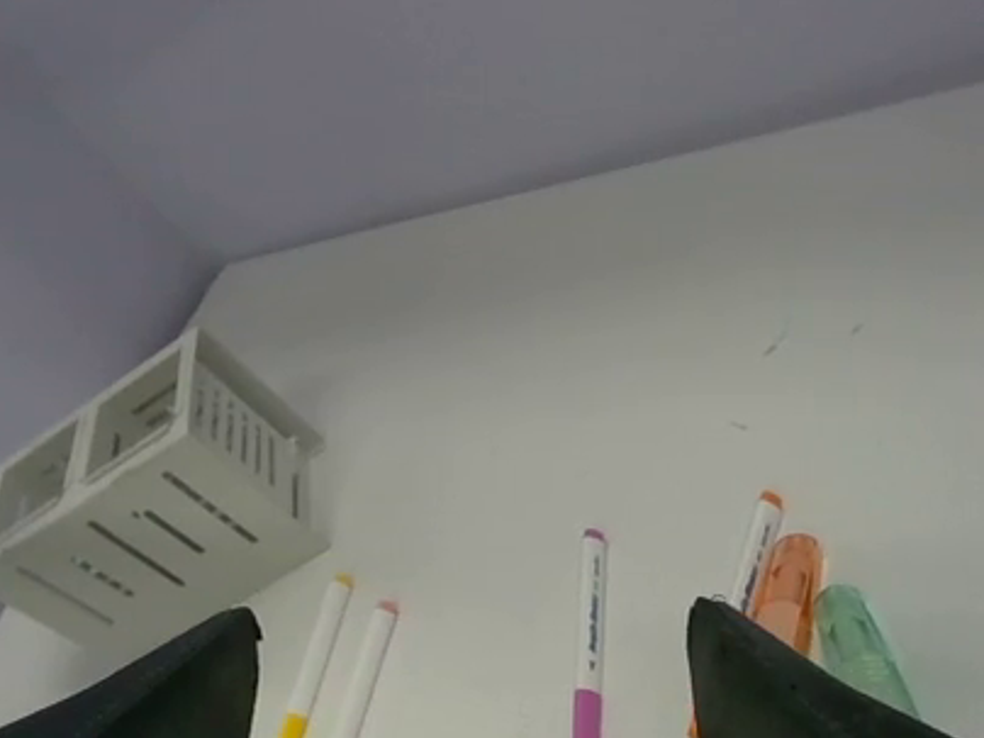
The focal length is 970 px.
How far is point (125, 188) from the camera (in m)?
0.92
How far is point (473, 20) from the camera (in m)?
0.66
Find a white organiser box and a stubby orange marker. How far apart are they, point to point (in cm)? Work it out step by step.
White organiser box: at (152, 495), depth: about 57.2 cm
Stubby orange marker: at (790, 593), depth: about 40.5 cm
Gap across the image: about 33.3 cm
Depth gap = 57.2 - 40.5 = 16.7 cm
Total distance = sqrt(gap across the image^2 + depth gap^2) = sqrt(33.3^2 + 16.7^2) = 37.3 cm
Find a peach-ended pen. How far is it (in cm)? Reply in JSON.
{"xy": [356, 707], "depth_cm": 52.3}
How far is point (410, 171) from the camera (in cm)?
80.3
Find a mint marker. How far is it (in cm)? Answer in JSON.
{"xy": [858, 649], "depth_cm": 37.4}
